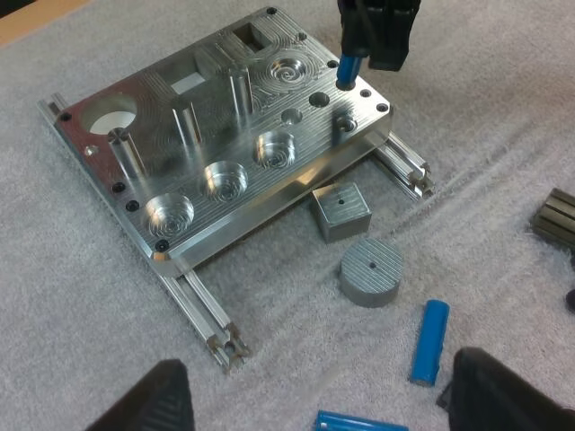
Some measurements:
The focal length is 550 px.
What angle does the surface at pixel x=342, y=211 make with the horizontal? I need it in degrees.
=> 1
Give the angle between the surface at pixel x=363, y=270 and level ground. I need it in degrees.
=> 1
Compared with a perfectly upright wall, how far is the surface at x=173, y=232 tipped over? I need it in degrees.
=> 80
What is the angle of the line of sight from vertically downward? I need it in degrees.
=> 32
